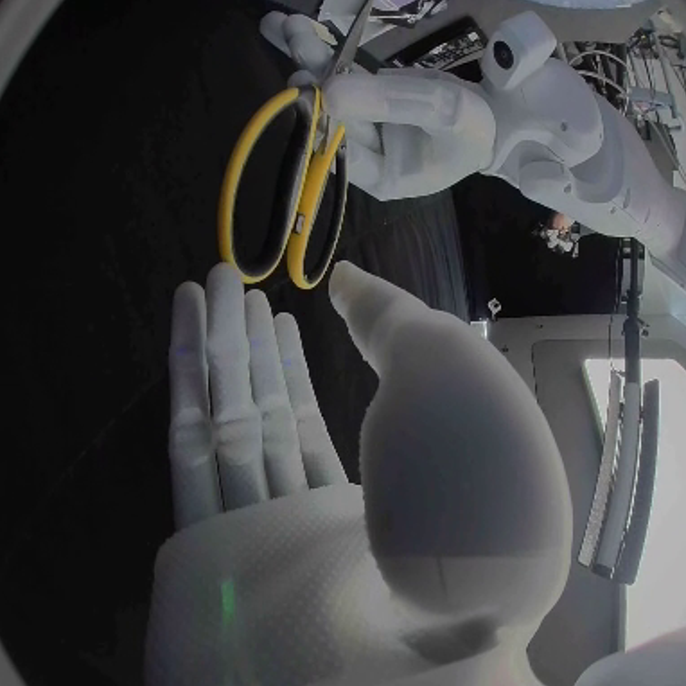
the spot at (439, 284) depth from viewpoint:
1.71 meters
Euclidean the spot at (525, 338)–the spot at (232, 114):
2.84 meters
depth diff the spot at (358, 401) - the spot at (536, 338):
-1.23 meters
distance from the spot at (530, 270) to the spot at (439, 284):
1.53 meters
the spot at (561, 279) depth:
2.03 meters
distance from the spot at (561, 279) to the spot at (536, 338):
0.67 meters
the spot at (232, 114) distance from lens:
0.42 meters
